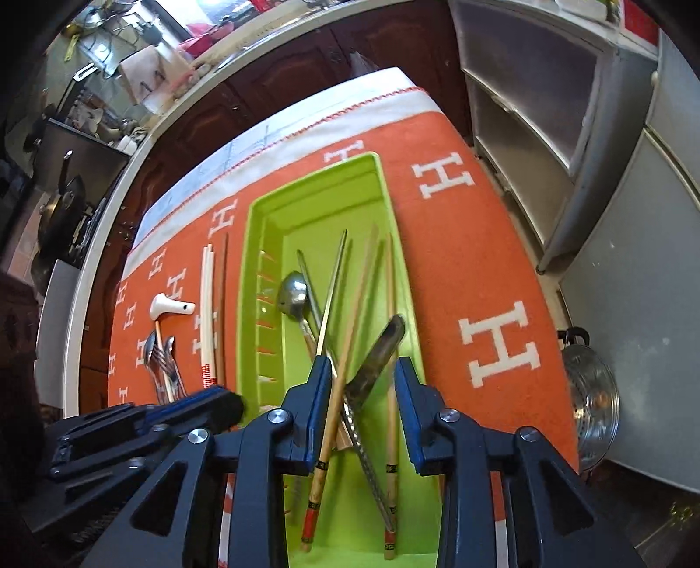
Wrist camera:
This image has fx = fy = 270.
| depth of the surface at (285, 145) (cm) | 31 |
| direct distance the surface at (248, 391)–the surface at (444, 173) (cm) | 23 |
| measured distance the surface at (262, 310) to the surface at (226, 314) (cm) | 8 |
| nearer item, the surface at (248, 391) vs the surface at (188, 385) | surface at (248, 391) |
